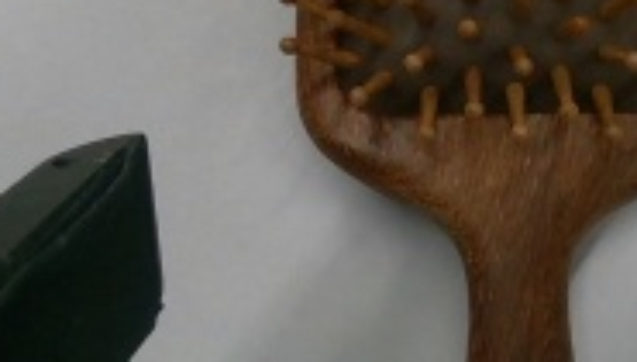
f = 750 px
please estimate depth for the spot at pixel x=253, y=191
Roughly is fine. 15 cm
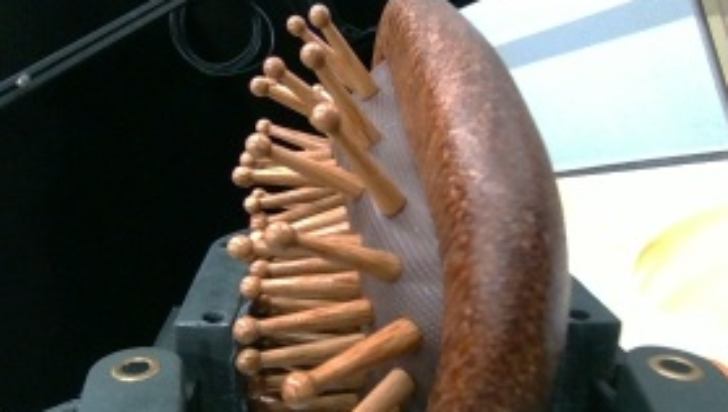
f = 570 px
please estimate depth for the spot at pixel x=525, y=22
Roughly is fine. 146 cm
